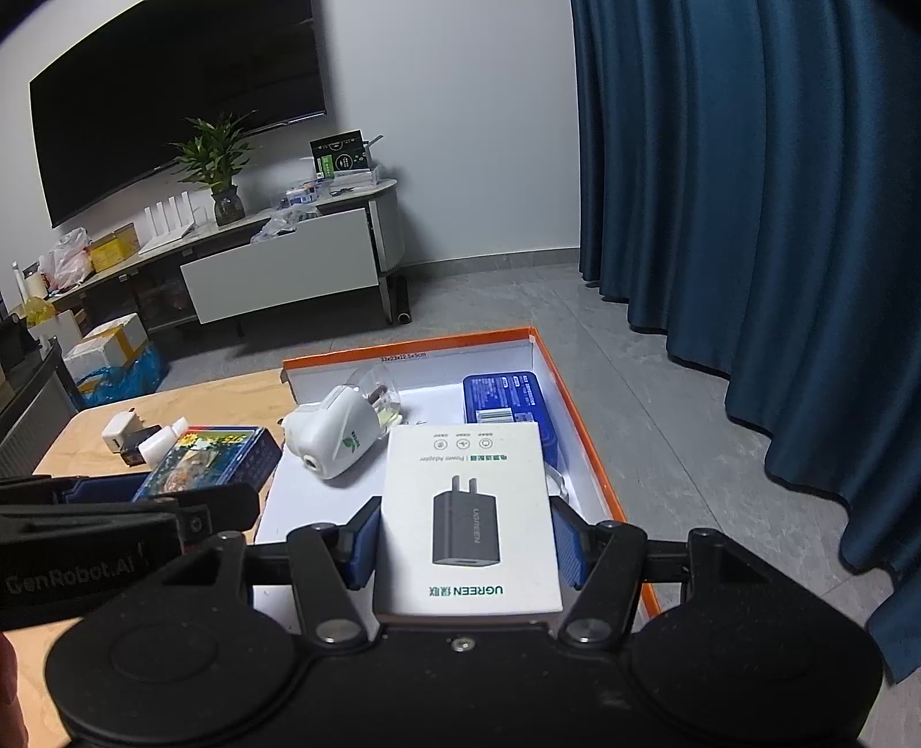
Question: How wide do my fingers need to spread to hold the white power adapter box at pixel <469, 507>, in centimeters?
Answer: 4.9 cm

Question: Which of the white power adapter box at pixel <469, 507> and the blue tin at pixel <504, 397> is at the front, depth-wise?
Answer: the white power adapter box

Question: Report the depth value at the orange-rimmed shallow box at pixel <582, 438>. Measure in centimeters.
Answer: 24.9 cm

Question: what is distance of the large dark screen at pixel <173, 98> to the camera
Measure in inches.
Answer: 37.3 in

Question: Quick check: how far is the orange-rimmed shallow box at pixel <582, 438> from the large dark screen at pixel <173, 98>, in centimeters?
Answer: 170.9 cm

